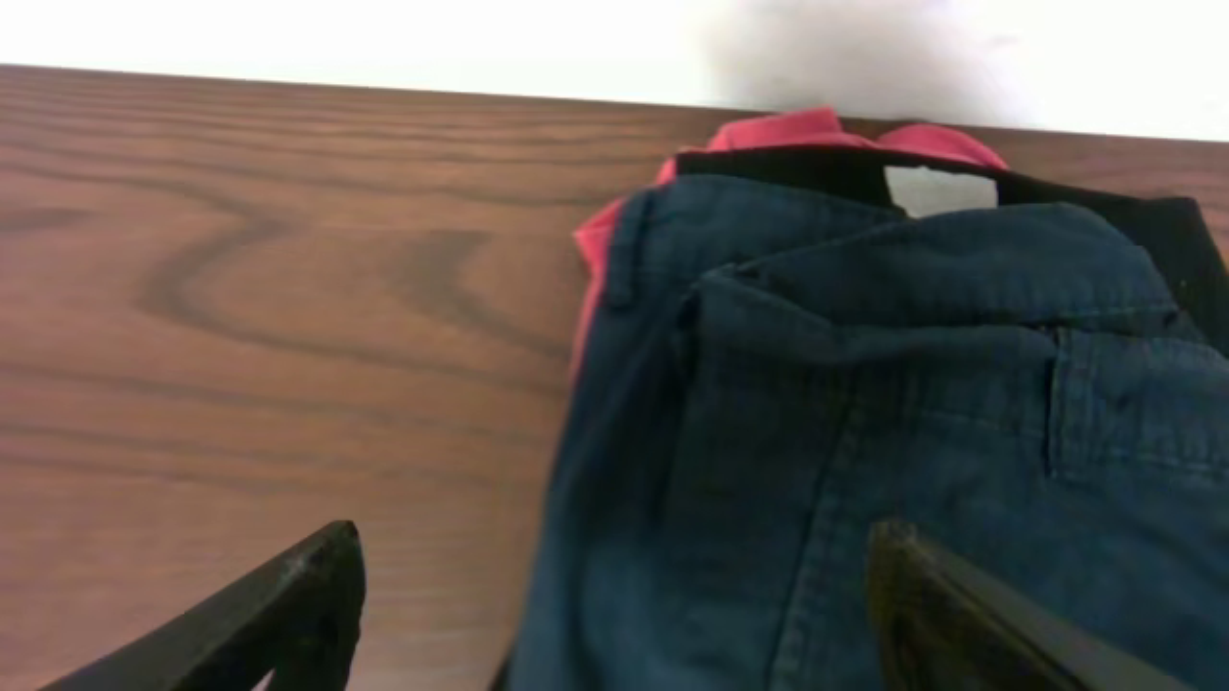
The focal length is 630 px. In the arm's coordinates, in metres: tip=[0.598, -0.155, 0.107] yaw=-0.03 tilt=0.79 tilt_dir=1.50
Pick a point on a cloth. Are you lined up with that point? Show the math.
Cloth: pixel (859, 365)
Spot straight below the gripper: (595, 575)
Offset right in the picture ≈ 0.070 m
Offset up in the picture ≈ 0.054 m
Picture right, in the arm's axes = (cos(yaw), sin(yaw)) = (cos(-0.03), sin(-0.03)) = (1.000, -0.030)
Picture up, in the arm's axes = (-sin(yaw), cos(yaw)) = (0.030, 1.000)
Move = offset right × picture right + offset up × picture up = 0.070 × (1.000, -0.030) + 0.054 × (0.030, 1.000) = (0.072, 0.052) m
Target = tip + move = (0.598, -0.155) + (0.072, 0.052) = (0.670, -0.103) m
Length of the move = √(0.072² + 0.052²) = 0.089 m
Lined up (within 0.02 m)? 0.089 ≥ 0.02, so no
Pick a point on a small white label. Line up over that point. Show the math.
Small white label: pixel (928, 190)
Spot straight below the gripper: (595, 575)
Offset right in the picture ≈ 0.121 m
Offset up in the picture ≈ 0.136 m
Picture right, in the arm's axes = (cos(yaw), sin(yaw)) = (cos(-0.03), sin(-0.03)) = (1.000, -0.030)
Picture up, in the arm's axes = (-sin(yaw), cos(yaw)) = (0.030, 1.000)
Move = offset right × picture right + offset up × picture up = 0.121 × (1.000, -0.030) + 0.136 × (0.030, 1.000) = (0.125, 0.132) m
Target = tip + move = (0.598, -0.155) + (0.125, 0.132) = (0.723, -0.023) m
Length of the move = √(0.125² + 0.132²) = 0.182 m
Lined up already (within 0.02 m)? 0.182 ≥ 0.02, so no
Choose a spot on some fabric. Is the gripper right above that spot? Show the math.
Fabric: pixel (803, 125)
Spot straight below the gripper: (595, 575)
Offset right in the picture ≈ 0.075 m
Offset up in the picture ≈ 0.160 m
Picture right, in the arm's axes = (cos(yaw), sin(yaw)) = (cos(-0.03), sin(-0.03)) = (1.000, -0.030)
Picture up, in the arm's axes = (-sin(yaw), cos(yaw)) = (0.030, 1.000)
Move = offset right × picture right + offset up × picture up = 0.075 × (1.000, -0.030) + 0.160 × (0.030, 1.000) = (0.080, 0.158) m
Target = tip + move = (0.598, -0.155) + (0.080, 0.158) = (0.678, 0.003) m
Length of the move = √(0.080² + 0.158²) = 0.177 m
Lined up (within 0.02 m)? 0.177 ≥ 0.02, so no
